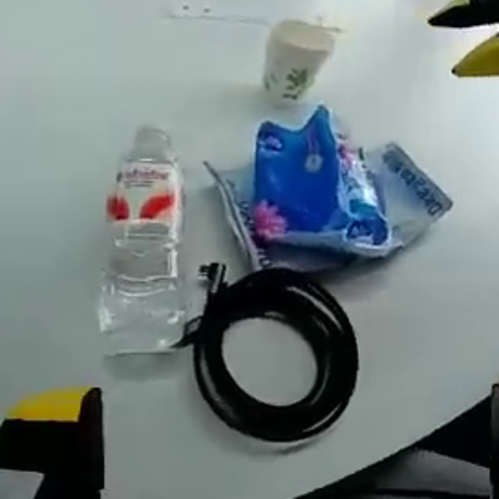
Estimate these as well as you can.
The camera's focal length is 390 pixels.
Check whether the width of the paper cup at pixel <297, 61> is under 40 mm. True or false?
False

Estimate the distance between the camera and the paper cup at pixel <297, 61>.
362 mm

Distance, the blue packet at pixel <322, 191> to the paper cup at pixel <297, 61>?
151 mm

